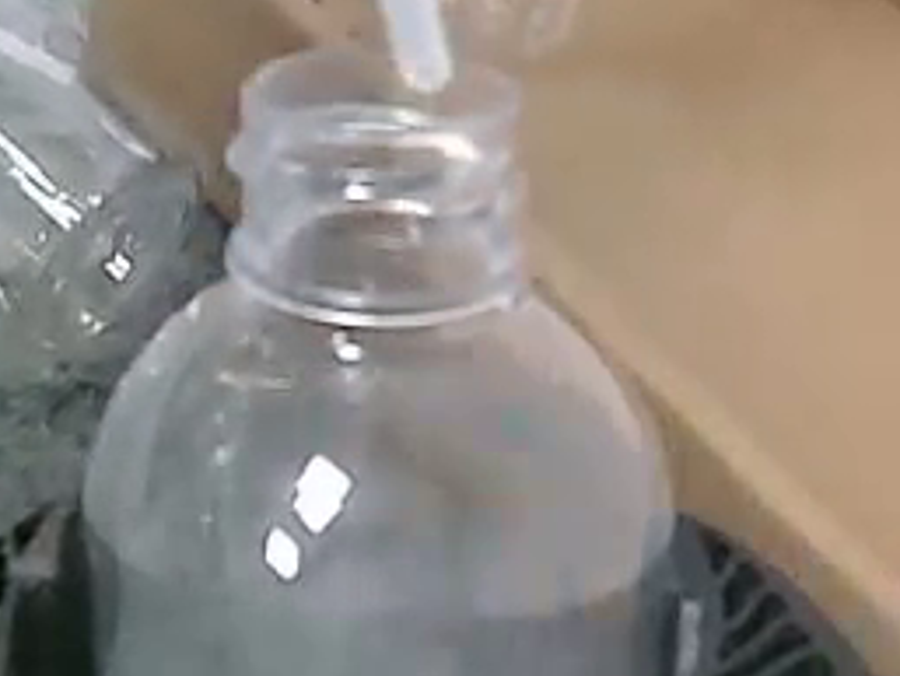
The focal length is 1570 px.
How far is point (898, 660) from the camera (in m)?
0.187
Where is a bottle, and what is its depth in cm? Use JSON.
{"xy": [379, 499], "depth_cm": 11.2}
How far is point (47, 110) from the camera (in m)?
0.262
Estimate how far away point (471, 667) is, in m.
0.114
